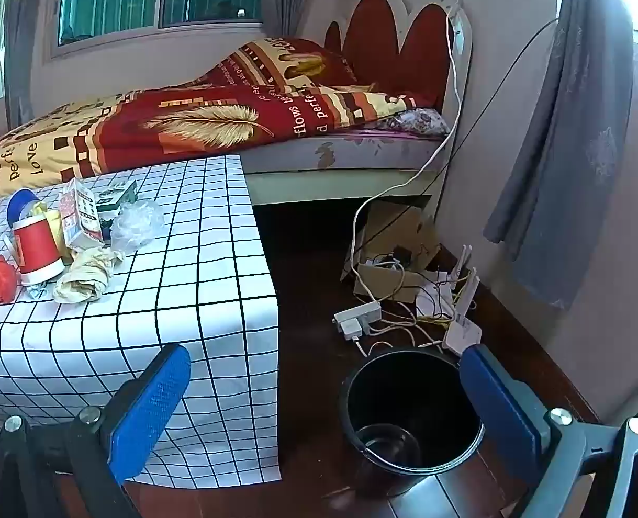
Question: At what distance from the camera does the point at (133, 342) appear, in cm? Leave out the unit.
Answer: 28.5

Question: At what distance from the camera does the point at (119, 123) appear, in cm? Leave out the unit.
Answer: 67.9

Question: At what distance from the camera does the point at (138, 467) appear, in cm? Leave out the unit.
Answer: 6.6

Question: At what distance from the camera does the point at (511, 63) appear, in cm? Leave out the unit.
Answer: 68.0

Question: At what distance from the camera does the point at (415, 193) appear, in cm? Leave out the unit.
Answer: 107.6

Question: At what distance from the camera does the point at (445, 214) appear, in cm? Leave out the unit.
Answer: 111.9

